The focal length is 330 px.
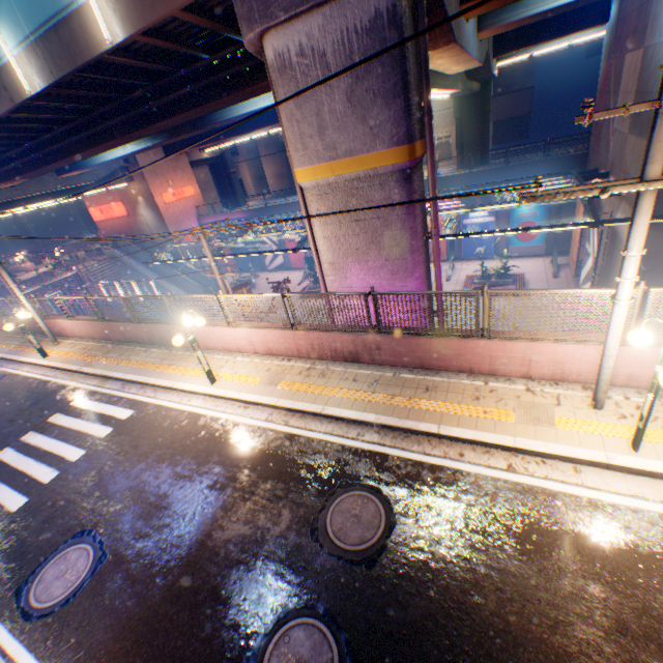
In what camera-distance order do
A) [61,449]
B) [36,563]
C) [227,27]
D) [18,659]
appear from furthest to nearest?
[227,27] > [61,449] > [36,563] > [18,659]

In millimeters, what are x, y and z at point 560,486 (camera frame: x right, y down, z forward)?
(3867, 2610, 5586)

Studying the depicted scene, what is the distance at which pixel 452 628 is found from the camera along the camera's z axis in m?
4.36

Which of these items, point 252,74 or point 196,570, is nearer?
point 196,570

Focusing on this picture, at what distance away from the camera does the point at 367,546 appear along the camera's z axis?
5441 mm

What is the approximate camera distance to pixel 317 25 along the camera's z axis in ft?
22.7

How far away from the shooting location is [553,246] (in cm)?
2441

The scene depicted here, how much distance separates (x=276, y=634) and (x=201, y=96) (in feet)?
54.6

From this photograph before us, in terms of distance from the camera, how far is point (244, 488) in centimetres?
693

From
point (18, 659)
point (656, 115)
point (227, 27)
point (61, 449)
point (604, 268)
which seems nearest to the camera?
point (656, 115)

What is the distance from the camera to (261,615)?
494 centimetres

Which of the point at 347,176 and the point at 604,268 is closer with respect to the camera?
the point at 347,176

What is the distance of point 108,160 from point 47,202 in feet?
30.8

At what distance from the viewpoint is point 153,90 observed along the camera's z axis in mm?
13547

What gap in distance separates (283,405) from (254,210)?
3170cm

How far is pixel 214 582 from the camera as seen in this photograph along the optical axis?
5.48 m

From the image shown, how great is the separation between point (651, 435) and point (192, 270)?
3950cm

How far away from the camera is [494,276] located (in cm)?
2320

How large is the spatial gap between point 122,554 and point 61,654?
140 cm

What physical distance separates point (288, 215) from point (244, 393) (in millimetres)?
23640

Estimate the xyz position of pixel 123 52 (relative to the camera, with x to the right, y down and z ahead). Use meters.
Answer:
(-6.93, -9.31, 11.05)

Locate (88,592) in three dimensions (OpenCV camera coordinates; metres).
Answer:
(-4.25, 4.56, 5.80)

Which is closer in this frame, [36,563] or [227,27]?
[36,563]
